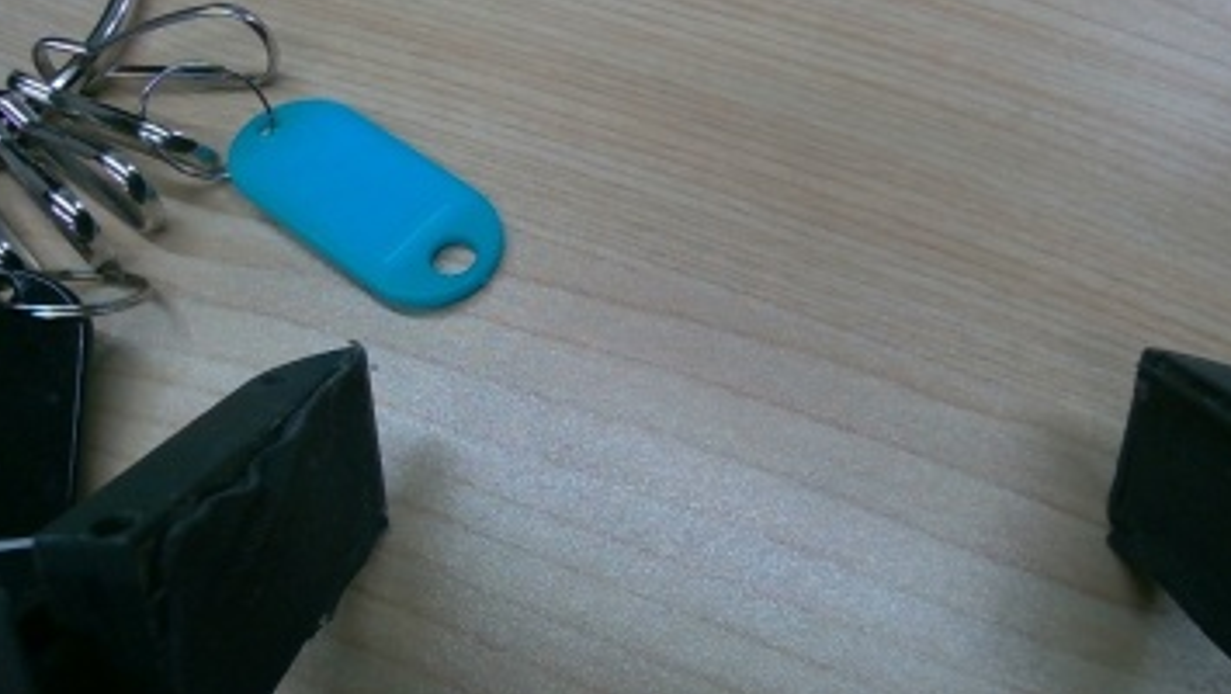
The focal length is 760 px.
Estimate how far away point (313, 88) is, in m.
0.13
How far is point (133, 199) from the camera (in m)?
0.11
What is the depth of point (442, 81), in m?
0.13
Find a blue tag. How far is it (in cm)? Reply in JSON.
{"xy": [351, 189], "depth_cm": 11.5}
